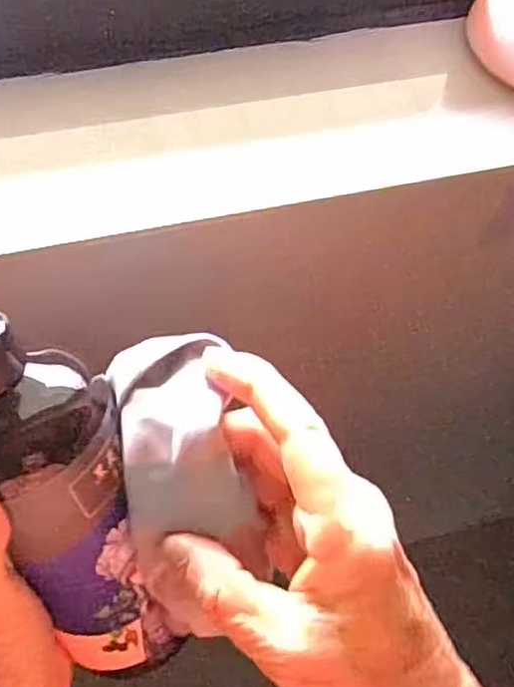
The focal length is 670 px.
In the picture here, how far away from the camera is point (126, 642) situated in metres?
0.272

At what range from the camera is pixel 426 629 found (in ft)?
0.749

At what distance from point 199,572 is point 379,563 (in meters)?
0.059

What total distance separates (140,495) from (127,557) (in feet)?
0.102

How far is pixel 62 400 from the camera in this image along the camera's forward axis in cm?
23.6

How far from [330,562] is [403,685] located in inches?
1.81

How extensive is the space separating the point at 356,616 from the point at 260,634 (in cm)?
3.1

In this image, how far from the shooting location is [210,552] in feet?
0.767

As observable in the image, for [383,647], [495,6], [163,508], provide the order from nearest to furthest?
[383,647], [163,508], [495,6]

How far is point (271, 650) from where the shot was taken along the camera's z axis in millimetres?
221

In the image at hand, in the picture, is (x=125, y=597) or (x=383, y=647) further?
(x=125, y=597)

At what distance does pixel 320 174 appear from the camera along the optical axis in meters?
0.350

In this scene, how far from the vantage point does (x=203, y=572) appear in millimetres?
230

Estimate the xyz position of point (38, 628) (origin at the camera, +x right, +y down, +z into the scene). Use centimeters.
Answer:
(-8.0, 10.3, 24.7)

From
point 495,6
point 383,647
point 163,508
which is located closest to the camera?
point 383,647

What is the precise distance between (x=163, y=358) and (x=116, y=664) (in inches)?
4.97

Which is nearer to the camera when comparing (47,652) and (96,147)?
(47,652)

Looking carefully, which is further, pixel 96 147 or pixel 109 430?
pixel 96 147

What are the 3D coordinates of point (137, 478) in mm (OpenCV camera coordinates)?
(-43, 47, 239)

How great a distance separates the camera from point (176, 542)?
9.41 inches

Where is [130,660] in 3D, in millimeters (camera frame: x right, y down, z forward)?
(-51, 126, 275)

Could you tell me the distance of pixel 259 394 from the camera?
229 mm

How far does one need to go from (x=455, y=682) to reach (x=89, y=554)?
5.06 inches
